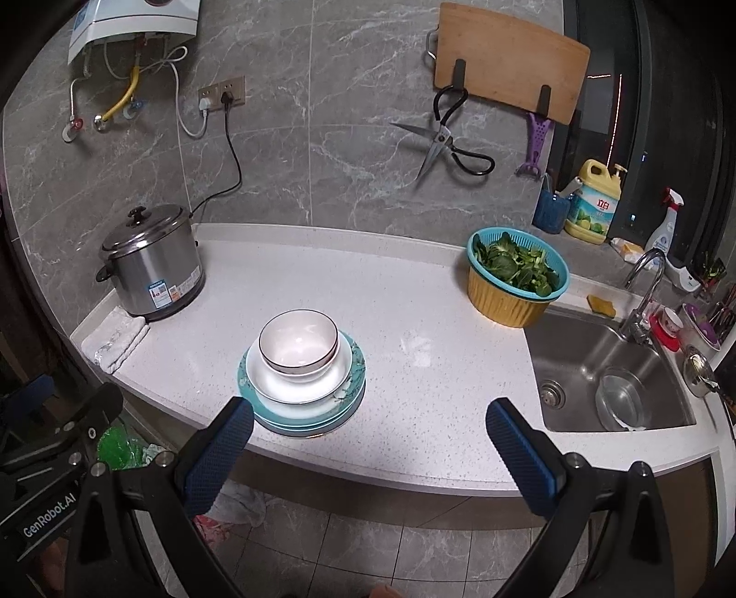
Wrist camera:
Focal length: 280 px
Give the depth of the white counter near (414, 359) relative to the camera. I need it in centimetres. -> It's roughly 64.2 cm from the lens.
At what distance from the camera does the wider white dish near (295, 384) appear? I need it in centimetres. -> It's 48.5 cm away.
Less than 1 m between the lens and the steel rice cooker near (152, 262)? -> yes
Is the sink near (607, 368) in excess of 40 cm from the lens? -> yes
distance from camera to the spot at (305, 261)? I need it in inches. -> I'd say 36.5 in.
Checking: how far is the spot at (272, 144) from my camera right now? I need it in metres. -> That's 0.777 m.
